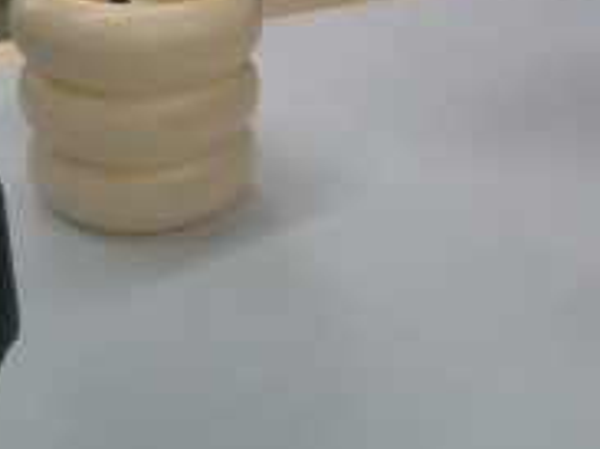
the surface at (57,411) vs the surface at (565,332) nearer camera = surface at (57,411)
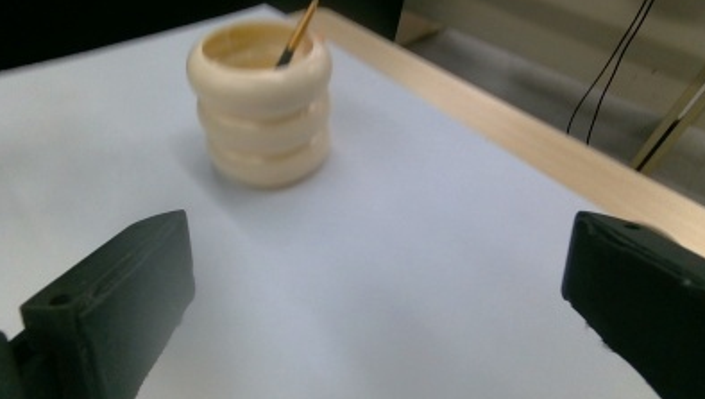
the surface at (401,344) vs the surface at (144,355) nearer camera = surface at (144,355)
